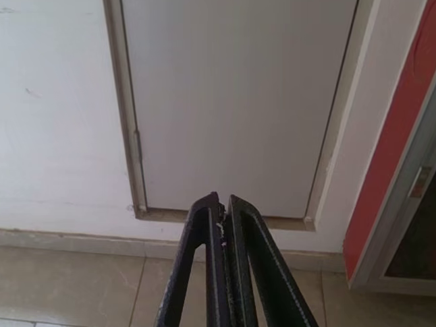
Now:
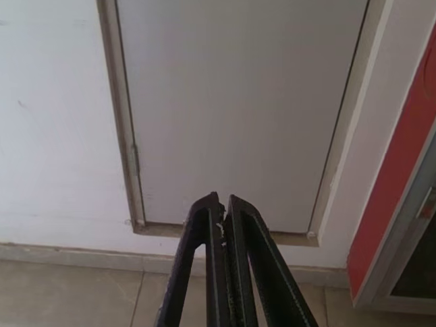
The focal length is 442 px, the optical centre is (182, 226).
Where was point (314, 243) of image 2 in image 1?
[310, 228]
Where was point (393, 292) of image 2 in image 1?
[387, 273]
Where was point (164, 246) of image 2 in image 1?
[165, 231]
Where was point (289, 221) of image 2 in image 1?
[287, 206]
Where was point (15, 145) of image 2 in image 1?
[22, 131]
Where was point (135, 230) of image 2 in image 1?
[138, 215]
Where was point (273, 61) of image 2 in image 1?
[270, 48]
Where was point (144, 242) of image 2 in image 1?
[146, 227]
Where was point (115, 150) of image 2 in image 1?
[118, 135]
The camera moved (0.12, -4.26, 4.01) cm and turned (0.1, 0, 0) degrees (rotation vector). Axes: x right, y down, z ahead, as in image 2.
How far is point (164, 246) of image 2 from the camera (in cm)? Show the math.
Match in image 1: (165, 231)
Lens distortion: small
Without the rotation = (165, 231) rotated by (-0.1, 0, 0) degrees = (165, 232)
Parallax in y = 232 − 246 = -14 px
Pixels from centre = 232 − 226 = 6 px
Depth = (focal length × move down − pixels from centre × move ahead) ÷ parallax = (442 × (-4.26) − 6 × 4.01) ÷ (-14) = (-1882.92 − 24.06) ÷ (-14) = -1906.98 ÷ (-14) = 136.2 cm
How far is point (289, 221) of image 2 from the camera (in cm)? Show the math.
Match in image 1: (287, 206)
Lens distortion: small
Without the rotation = (287, 206) rotated by (-0.1, 0, 0) degrees = (287, 207)
Parallax in y = 207 − 221 = -14 px
Pixels from centre = 207 − 226 = -19 px
Depth = (focal length × move down − pixels from centre × move ahead) ÷ parallax = (442 × (-4.26) − (-19) × 4.01) ÷ (-14) = (-1882.92 − (-76.19)) ÷ (-14) = -1806.73 ÷ (-14) = 129.1 cm
